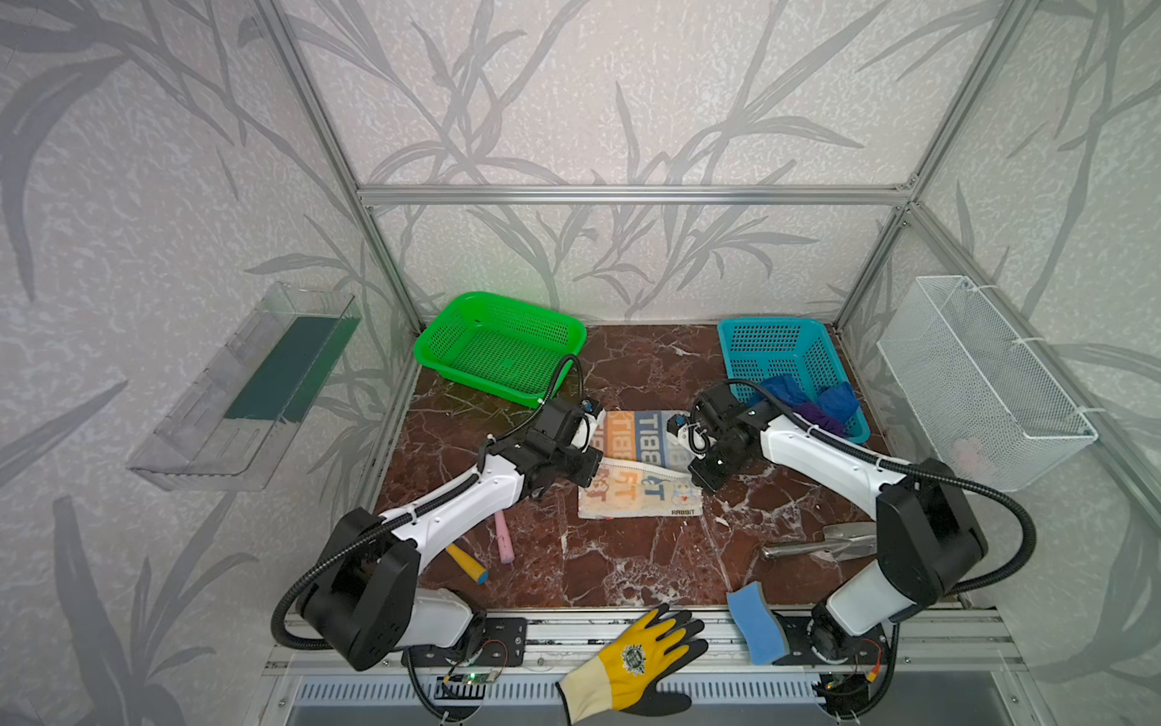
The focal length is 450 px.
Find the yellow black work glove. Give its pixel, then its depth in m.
(627, 677), 0.701 m
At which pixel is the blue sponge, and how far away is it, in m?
(768, 639), 0.724 m
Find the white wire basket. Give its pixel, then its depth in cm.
(1011, 426), 61.7 cm
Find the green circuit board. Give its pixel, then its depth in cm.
(461, 679), 71.7 cm
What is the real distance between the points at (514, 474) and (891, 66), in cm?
95.7
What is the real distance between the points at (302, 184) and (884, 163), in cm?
116.1
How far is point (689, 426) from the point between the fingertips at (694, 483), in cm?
14.0
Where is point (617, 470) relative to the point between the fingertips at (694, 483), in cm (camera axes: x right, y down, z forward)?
-15.2, -2.0, 2.0
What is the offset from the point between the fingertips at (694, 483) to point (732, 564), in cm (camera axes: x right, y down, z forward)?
6.5, 14.4, -3.6
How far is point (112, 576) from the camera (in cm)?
51.4
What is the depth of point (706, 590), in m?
0.810
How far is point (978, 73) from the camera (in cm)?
78.2
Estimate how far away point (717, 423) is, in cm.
71.2
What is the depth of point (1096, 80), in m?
0.627
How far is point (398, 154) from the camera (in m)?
0.920
